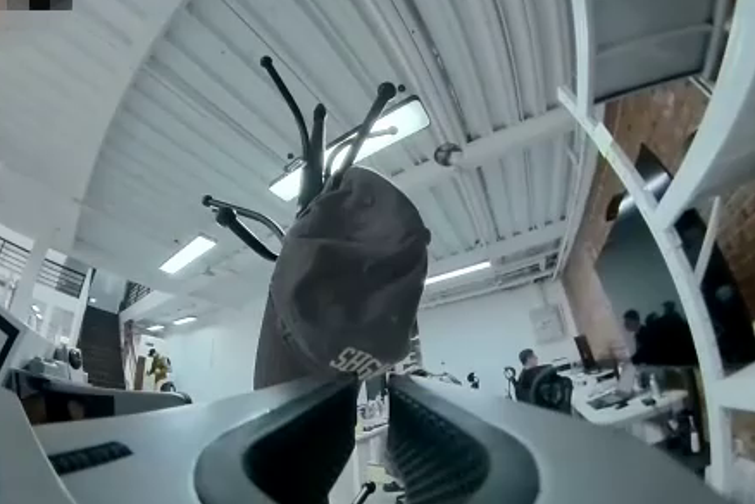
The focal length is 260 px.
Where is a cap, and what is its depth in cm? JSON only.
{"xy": [350, 271], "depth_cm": 18.6}
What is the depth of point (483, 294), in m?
4.40
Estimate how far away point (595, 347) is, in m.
2.60
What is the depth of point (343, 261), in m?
0.19
